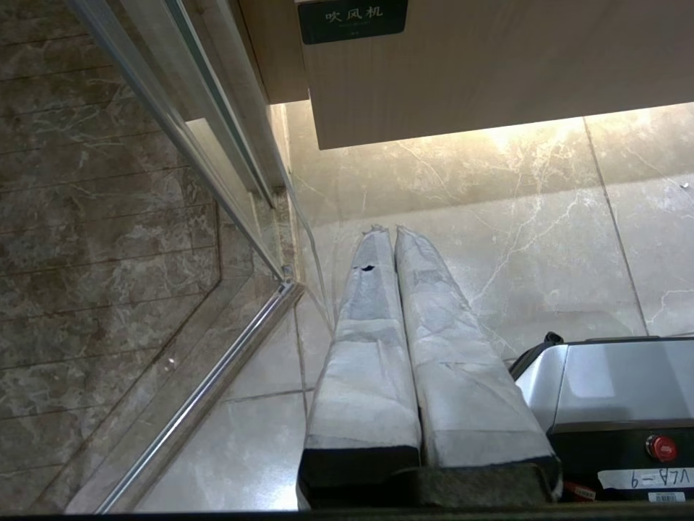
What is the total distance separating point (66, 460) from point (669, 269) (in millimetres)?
1049

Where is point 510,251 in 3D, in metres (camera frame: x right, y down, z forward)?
(0.288, -0.014, 0.834)

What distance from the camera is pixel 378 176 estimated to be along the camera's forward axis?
876 mm

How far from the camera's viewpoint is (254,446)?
744 mm

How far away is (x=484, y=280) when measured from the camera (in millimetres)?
820

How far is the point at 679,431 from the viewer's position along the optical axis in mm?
519

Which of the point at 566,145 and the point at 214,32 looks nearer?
the point at 214,32

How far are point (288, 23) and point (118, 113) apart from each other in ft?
1.710

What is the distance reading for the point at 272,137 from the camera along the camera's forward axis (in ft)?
2.210

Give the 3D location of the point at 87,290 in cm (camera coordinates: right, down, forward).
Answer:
(-44.1, 5.2, 79.2)

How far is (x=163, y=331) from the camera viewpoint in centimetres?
77.4

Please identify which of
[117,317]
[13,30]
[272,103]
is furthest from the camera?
[13,30]

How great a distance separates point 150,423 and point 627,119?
3.317ft

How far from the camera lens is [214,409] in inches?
29.89

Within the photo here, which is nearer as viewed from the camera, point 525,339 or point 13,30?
point 525,339

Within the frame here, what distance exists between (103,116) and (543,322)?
34.97 inches

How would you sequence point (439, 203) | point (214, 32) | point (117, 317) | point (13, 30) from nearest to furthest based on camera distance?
1. point (214, 32)
2. point (117, 317)
3. point (439, 203)
4. point (13, 30)

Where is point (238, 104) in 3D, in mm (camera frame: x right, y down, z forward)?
(-133, -186, 569)

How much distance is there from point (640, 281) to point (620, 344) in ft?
1.113

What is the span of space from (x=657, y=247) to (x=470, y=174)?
0.353 meters

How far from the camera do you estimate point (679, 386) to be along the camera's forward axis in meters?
0.529

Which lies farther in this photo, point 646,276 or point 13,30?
point 13,30

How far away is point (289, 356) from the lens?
78.6 centimetres
